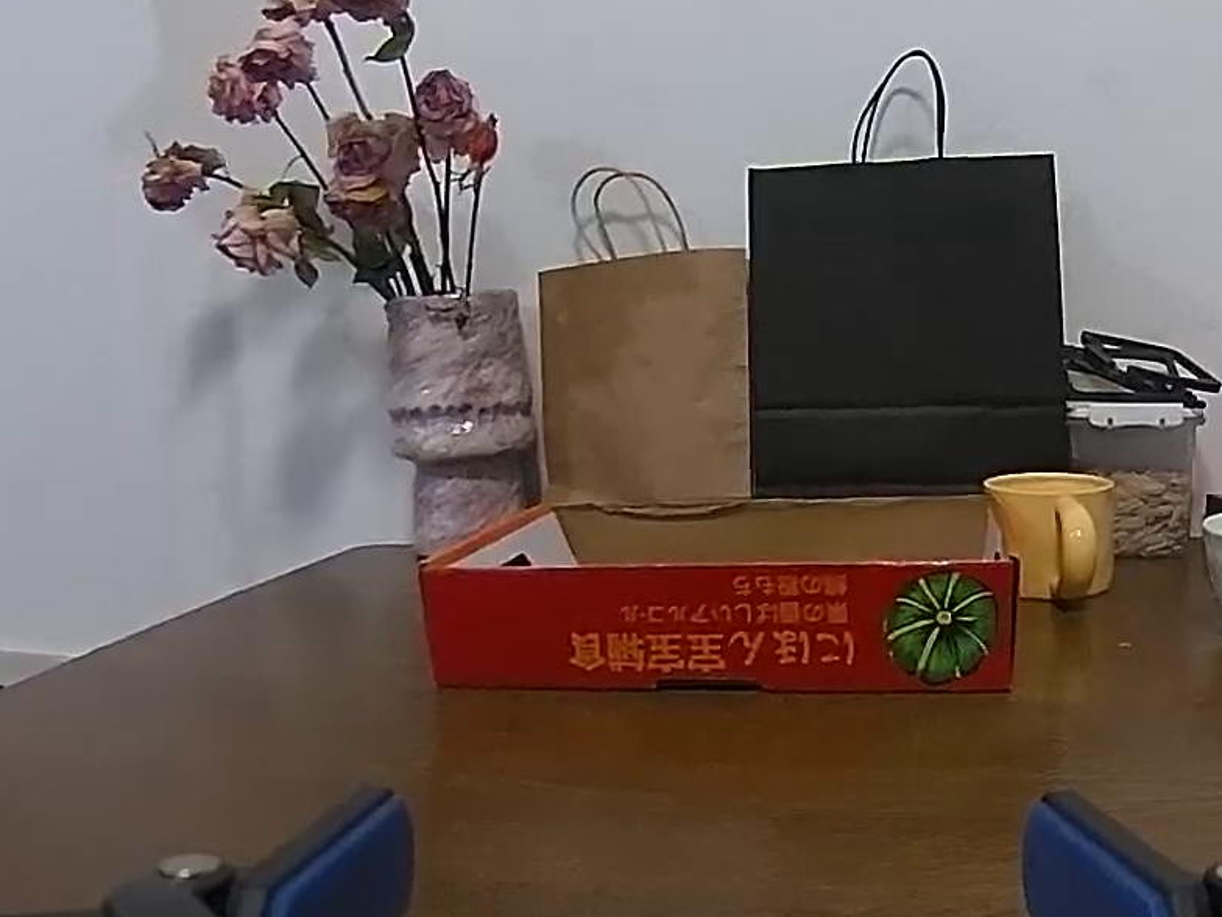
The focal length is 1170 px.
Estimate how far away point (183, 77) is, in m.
1.14
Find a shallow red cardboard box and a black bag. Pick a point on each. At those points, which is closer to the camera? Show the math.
Shallow red cardboard box: at (720, 643), depth ≈ 61.4 cm
Black bag: at (907, 331), depth ≈ 90.7 cm
Comparison: 61.4 < 90.7
Answer: shallow red cardboard box
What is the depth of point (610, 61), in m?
1.03
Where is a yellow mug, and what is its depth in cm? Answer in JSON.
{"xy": [1051, 534], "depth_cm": 77.1}
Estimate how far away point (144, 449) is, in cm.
123.9
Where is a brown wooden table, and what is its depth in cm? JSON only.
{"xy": [798, 814], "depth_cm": 46.3}
